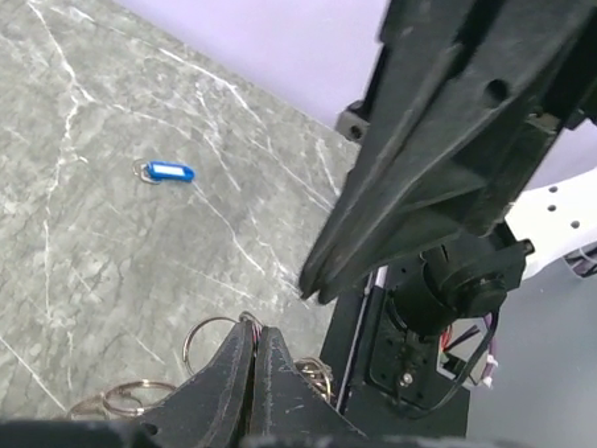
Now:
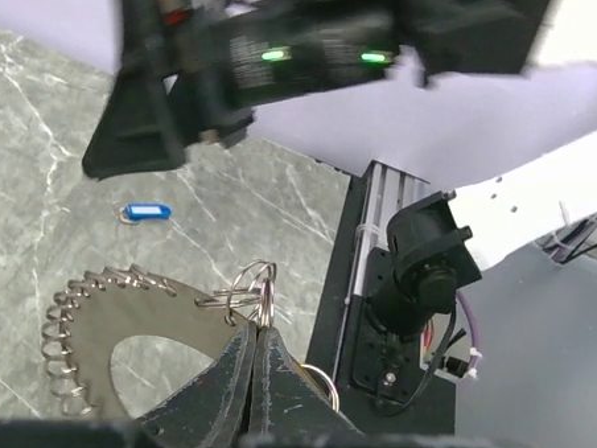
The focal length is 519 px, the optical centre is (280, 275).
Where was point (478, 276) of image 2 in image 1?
[516, 285]
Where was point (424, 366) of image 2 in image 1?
[442, 371]
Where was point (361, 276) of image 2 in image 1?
[384, 267]
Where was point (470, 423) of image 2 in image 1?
[479, 430]
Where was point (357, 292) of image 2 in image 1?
[378, 284]
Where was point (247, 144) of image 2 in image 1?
[278, 112]
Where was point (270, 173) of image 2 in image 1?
[299, 146]
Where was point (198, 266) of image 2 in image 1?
[219, 237]
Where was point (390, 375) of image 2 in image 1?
[407, 376]
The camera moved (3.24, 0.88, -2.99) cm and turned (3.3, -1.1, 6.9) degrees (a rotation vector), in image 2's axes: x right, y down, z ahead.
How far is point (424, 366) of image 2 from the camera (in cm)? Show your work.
Match in image 1: (442, 371)
Lens distortion: small
With the camera's turn undone = (442, 371) rotated by (-3.3, 1.1, -6.9) degrees = (467, 382)
Disparity in x = 467 - 424 = 43 px
Pixels from centre = 467 - 280 = 187 px
Depth = (focal length × move right - pixels from centre × move ahead) / disparity = (519 × 3.24 - 187 × (-2.99)) / 43 = (1681.56 - (-559.13)) / 43 = 2240.69 / 43 = 52.1 cm
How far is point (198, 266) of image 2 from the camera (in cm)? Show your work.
Match in image 1: (219, 237)
Lens distortion: small
With the camera's turn undone = (219, 237) rotated by (-3.3, 1.1, -6.9) degrees = (227, 274)
Disparity in x = 227 - 198 = 29 px
Pixels from centre = 227 - 280 = -53 px
Depth = (focal length × move right - pixels from centre × move ahead) / disparity = (519 × 3.24 - (-53) × (-2.99)) / 29 = (1681.56 - 158.47) / 29 = 1523.09 / 29 = 52.5 cm
